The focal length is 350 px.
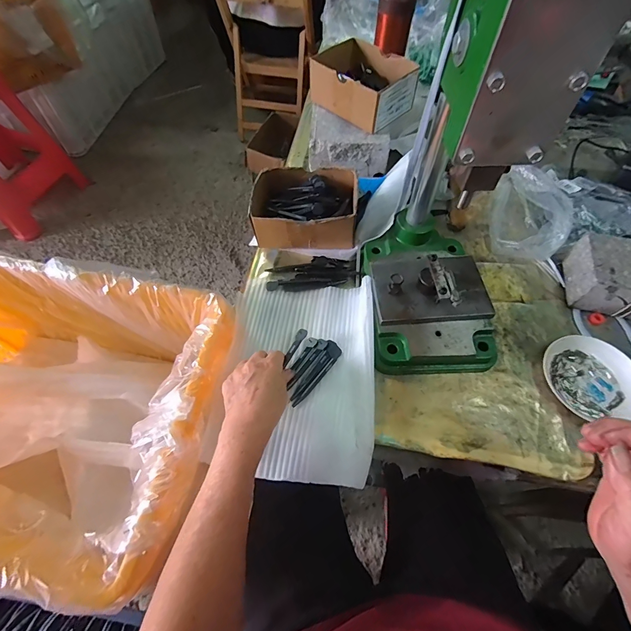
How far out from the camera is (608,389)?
1.465 feet

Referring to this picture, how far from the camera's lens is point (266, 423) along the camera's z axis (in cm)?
35.9

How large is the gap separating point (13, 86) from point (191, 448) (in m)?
1.490

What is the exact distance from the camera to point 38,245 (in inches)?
50.11

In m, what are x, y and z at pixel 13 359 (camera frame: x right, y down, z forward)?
(-0.584, 0.084, 0.677)

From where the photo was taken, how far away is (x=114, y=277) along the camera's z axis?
497 millimetres

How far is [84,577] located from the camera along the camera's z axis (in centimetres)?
33.1

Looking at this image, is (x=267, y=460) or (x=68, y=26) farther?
(x=68, y=26)

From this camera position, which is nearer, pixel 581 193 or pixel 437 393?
pixel 437 393

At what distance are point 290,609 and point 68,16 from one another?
177.1 cm

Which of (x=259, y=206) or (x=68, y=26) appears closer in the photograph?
(x=259, y=206)

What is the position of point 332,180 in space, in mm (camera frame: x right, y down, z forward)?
(29, -228, 592)

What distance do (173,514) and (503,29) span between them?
0.491 metres

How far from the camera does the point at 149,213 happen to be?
1.360m

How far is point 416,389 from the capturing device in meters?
0.452

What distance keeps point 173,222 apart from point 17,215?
1.694ft

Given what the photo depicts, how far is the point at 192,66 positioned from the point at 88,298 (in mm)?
2136

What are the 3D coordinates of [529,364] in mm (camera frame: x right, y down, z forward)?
(286, 66, 467)

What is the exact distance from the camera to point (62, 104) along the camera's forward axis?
1.391 metres

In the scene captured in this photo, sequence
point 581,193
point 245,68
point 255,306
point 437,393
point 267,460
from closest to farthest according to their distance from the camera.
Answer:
1. point 267,460
2. point 437,393
3. point 255,306
4. point 581,193
5. point 245,68

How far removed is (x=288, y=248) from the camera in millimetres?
572

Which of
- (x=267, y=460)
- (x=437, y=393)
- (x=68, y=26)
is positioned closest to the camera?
(x=267, y=460)

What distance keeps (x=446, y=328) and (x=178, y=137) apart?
5.321 ft
